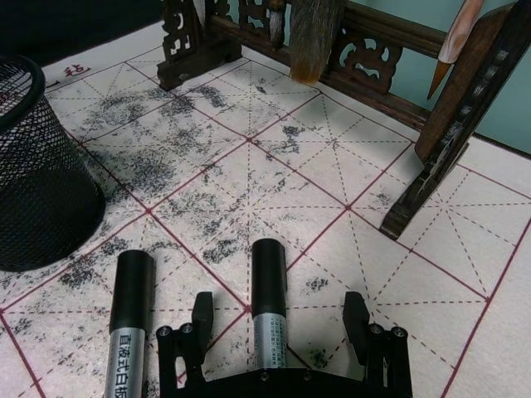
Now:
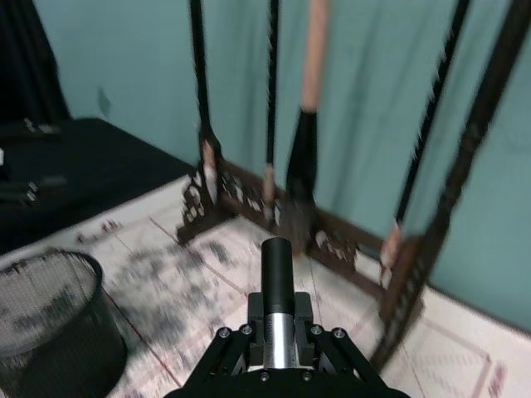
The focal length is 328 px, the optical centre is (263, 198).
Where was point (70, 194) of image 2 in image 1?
[23, 37]
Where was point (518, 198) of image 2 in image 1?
out of view
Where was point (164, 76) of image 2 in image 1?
out of view
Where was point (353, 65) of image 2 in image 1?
out of view
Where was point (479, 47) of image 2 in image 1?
out of view
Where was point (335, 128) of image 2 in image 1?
out of view
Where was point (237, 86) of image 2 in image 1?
out of view
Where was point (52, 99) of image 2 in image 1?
out of view
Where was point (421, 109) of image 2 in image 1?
out of view
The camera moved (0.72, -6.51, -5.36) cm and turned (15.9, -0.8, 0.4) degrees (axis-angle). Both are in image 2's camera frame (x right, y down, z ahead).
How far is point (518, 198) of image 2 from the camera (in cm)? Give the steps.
Same point in image 1: out of view, so can't triangulate
Depth ≈ 27.7 cm
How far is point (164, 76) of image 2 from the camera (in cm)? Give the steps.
Same point in image 1: out of view, so can't triangulate
Depth ≈ 53.4 cm
